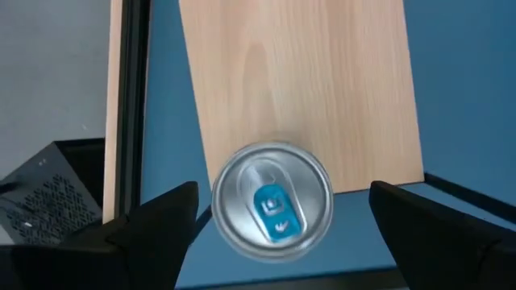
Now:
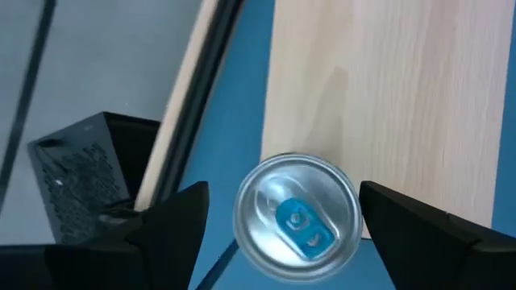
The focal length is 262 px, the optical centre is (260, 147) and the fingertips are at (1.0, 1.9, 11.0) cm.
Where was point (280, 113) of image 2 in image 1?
[211, 104]
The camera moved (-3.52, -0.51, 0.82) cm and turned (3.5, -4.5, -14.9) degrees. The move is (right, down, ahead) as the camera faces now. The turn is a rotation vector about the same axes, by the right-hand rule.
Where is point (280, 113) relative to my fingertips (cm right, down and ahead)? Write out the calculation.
In image 1: (211, 104)
Lens distortion: small
With the camera's turn undone = (211, 104) rotated by (-3.5, 4.5, 14.9) degrees = (243, 112)
Shift in x = 243 - 280 = -37 px
Pixels from centre = 243 - 260 = -17 px
Depth = (focal length × move right - pixels from centre × move ahead) / shift = (262 × (-3.52) - (-17) × 0.82) / (-37) = (-922.24 - (-13.94)) / (-37) = -908.3 / (-37) = 24.5 cm
Right of the camera = (x - centre x) × depth / focal length = (280 - 260) × 24.5 / 262 = 1.9 cm
Down from the camera = (y - centre y) × depth / focal length = (113 - 147) × 24.5 / 262 = -3.2 cm
Offset = (right, down, depth) - fingertips = (1.9, -3.2, 24.5) - (1.0, 1.9, 11.0) = (0.9, -5.1, 13.5) cm
Between the fingers? no
